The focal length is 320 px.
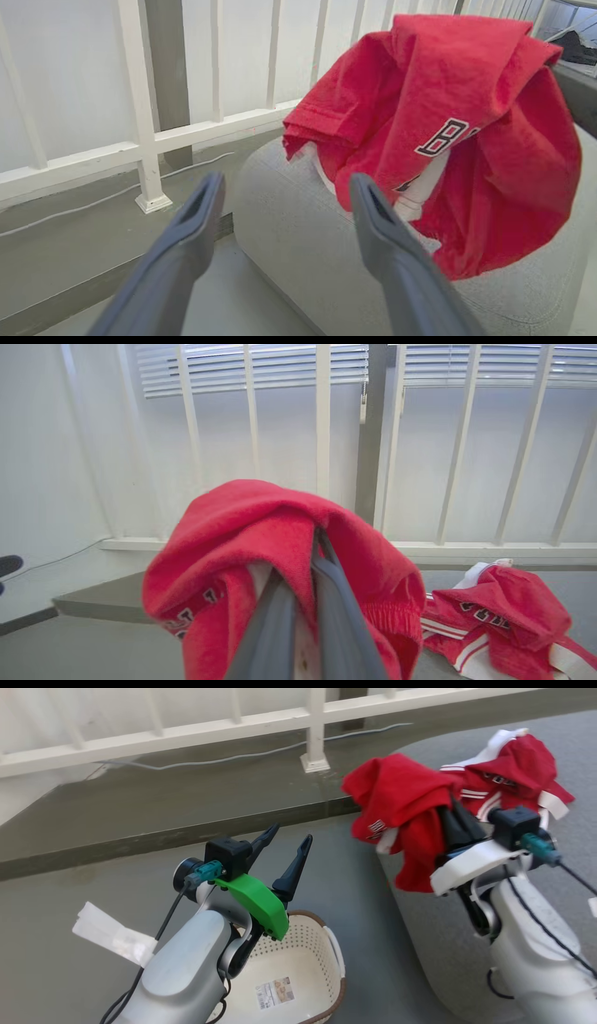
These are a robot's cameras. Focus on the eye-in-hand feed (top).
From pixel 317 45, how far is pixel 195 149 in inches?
21.00

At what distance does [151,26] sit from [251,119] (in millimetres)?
370

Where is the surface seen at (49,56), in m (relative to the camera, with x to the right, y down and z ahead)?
(-0.597, -0.268, 0.693)

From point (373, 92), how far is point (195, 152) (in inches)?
37.93

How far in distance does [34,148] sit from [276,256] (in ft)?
1.623

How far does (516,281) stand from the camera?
1.265 feet

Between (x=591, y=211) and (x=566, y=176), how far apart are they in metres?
0.575

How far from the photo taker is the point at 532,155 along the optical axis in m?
0.160

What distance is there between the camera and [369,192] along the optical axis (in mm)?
94

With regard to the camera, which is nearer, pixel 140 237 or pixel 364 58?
pixel 364 58

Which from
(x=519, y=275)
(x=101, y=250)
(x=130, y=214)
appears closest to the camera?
(x=519, y=275)

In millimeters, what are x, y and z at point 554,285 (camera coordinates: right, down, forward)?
(315, 145, 398)

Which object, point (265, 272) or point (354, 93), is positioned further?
point (265, 272)

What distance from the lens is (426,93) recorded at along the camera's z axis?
15.4 centimetres

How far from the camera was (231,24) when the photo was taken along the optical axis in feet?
3.250

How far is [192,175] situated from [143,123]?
285mm

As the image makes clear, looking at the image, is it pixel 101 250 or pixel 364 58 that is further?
pixel 101 250

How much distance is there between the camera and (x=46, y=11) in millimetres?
650

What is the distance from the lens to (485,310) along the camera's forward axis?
37.0 cm

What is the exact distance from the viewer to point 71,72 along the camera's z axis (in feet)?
2.434

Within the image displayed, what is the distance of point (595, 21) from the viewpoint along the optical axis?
2.417 meters

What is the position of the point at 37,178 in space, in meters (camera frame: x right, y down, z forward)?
(-0.504, 0.019, 0.559)

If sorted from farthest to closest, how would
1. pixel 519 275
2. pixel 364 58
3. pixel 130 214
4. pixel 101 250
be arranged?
pixel 130 214 > pixel 101 250 > pixel 519 275 > pixel 364 58
